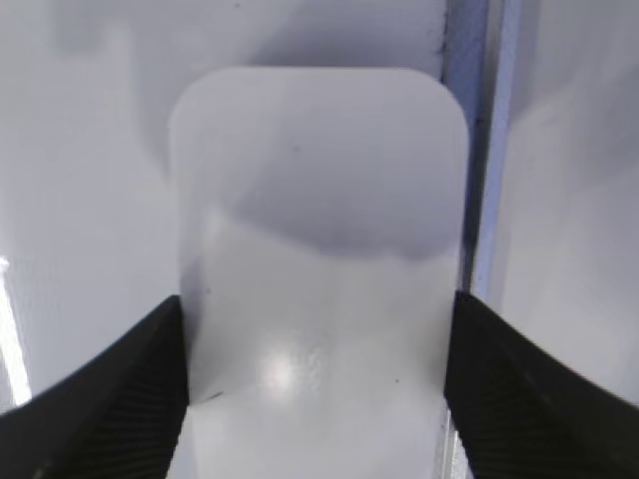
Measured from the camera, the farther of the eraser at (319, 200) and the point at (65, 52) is the point at (65, 52).
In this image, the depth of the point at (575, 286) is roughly 16.6cm.
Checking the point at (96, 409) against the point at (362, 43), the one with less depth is the point at (96, 409).
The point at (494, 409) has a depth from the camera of 9.2cm.
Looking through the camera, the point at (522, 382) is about 8.2cm away.
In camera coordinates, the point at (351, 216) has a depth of 10.2cm.
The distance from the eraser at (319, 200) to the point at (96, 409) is 5.4cm.
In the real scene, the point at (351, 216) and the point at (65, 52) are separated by 9.0cm, point to point.
